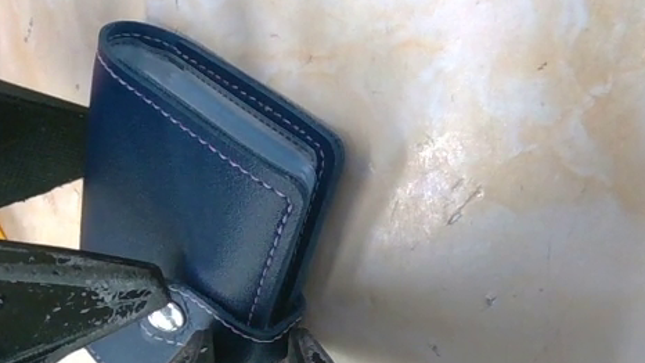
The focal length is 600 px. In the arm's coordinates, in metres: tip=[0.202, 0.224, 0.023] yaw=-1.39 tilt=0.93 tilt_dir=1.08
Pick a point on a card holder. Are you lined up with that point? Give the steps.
Card holder: at (213, 162)
Spot straight below the gripper: (253, 339)
Error right in the picture ≈ -0.003 m
Error up in the picture ≈ 0.045 m
Picture right, in the arm's axes = (cos(yaw), sin(yaw)) = (cos(-1.39), sin(-1.39)) = (0.180, -0.984)
Picture up, in the arm's axes = (-sin(yaw), cos(yaw)) = (0.984, 0.180)
Move = error right × picture right + error up × picture up = -0.003 × (0.180, -0.984) + 0.045 × (0.984, 0.180) = (0.044, 0.011) m
Target = tip + move = (0.202, 0.224) + (0.044, 0.011) = (0.246, 0.235) m
Length of the move = √(0.044² + 0.011²) = 0.045 m
Lined up (within 0.02 m)? 0.045 ≥ 0.02, so no
